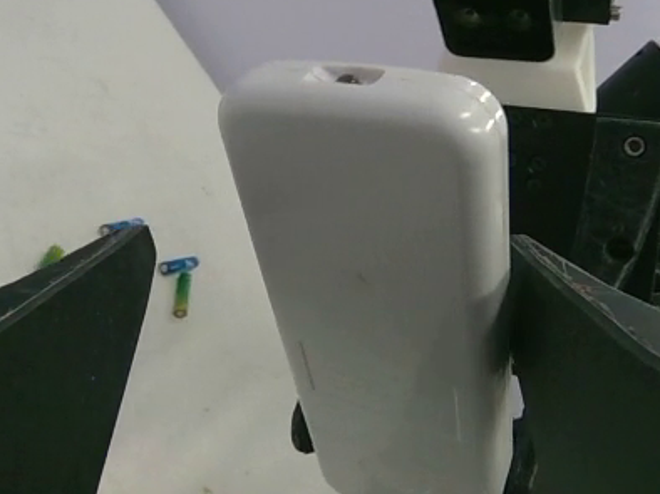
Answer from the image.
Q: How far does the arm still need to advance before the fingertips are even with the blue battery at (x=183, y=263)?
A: The blue battery at (x=183, y=263): 0.207m.
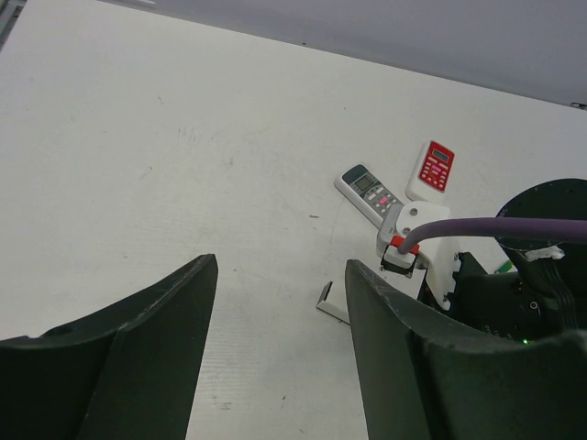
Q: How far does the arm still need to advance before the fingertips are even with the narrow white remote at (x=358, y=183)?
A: The narrow white remote at (x=358, y=183): 0.259m.
